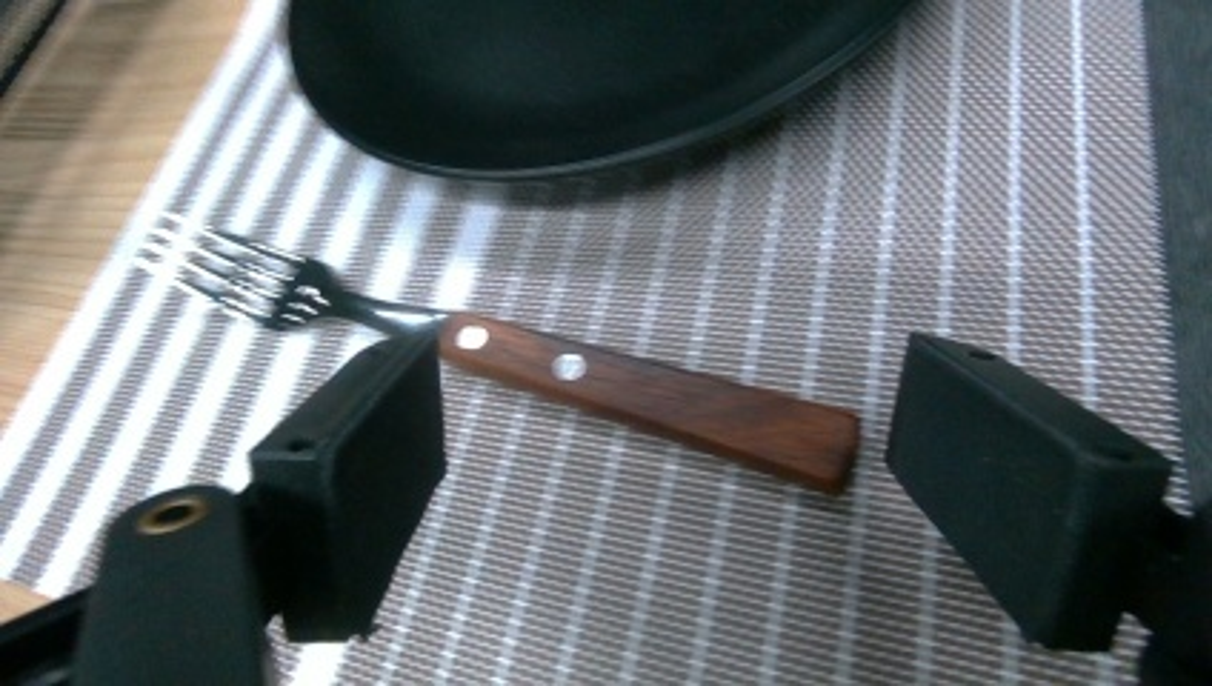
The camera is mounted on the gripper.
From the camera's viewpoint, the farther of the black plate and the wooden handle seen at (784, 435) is the black plate.
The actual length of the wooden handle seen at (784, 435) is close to 9.9 cm.
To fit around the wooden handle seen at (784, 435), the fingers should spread 1.4 cm.
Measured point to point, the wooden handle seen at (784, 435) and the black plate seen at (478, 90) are 13.5 cm apart.
